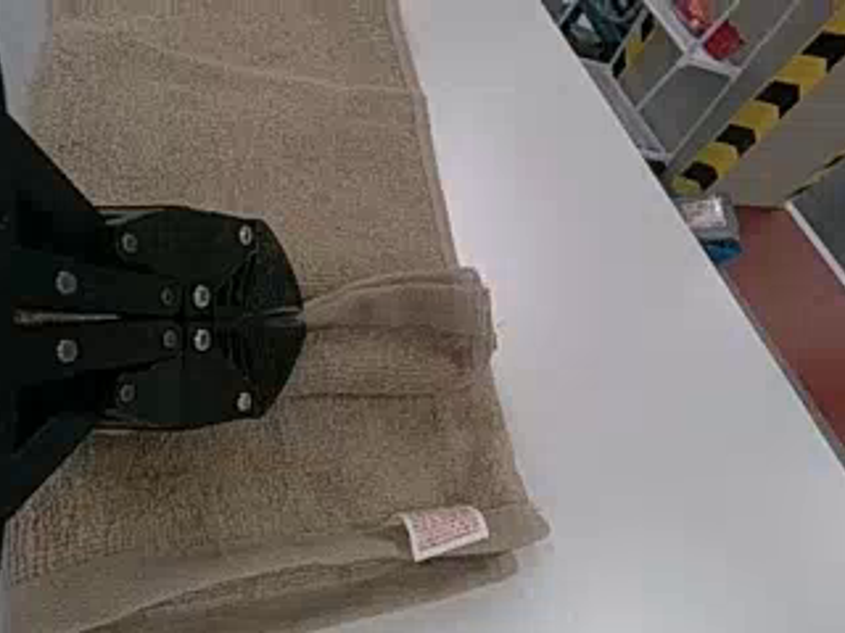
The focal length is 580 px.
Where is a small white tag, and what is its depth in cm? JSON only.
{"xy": [444, 528], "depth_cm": 20.5}
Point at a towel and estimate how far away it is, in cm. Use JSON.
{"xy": [170, 528], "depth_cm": 17.6}
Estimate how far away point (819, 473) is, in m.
0.337
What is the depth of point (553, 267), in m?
0.334
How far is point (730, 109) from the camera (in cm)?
206.2
